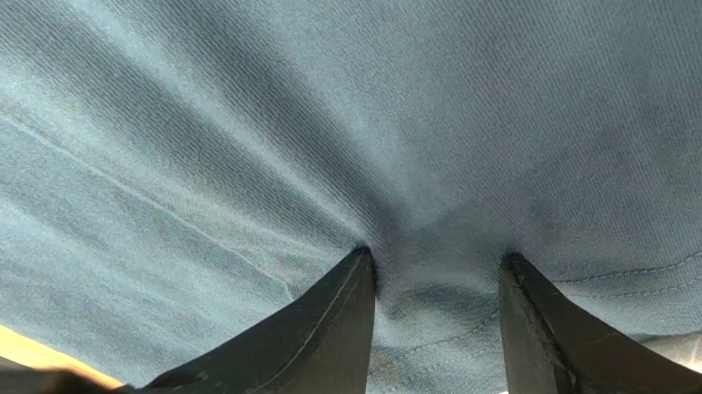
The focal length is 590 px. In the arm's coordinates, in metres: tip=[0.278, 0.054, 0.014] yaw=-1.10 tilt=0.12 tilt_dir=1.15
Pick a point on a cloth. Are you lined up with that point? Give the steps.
Cloth: at (224, 72)
Spot straight below the gripper: (435, 261)
Gap right in the picture: about -0.039 m
Gap up in the picture: about 0.056 m
Picture right, in the arm's axes = (cos(yaw), sin(yaw)) = (cos(-1.10), sin(-1.10)) = (0.454, -0.891)
Picture up, in the arm's axes = (-sin(yaw), cos(yaw)) = (0.891, 0.454)
Move = gap right * picture right + gap up * picture up = -0.039 * (0.454, -0.891) + 0.056 * (0.891, 0.454) = (0.032, 0.060) m
Goal = tip + move = (0.278, 0.054) + (0.032, 0.060) = (0.310, 0.114) m
Distance to move = sqrt(0.032^2 + 0.060^2) = 0.068 m
Lined up (within 0.02 m)? 0.068 >= 0.02, so no
